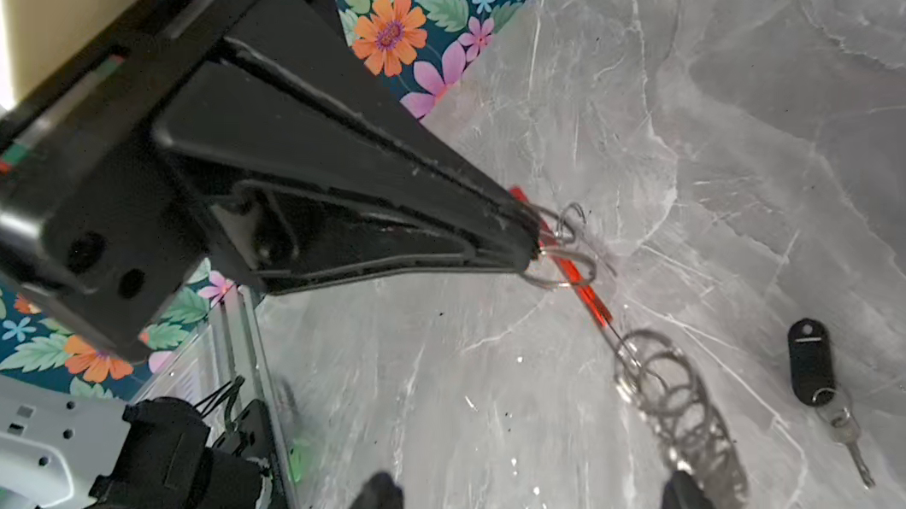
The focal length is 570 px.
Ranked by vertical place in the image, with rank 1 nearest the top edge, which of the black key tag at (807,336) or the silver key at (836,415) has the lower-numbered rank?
The black key tag
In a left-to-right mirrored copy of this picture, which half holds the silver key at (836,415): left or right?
Left
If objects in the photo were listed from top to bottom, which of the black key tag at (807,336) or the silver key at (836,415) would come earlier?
The black key tag
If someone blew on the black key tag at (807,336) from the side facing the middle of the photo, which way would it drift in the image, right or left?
Right
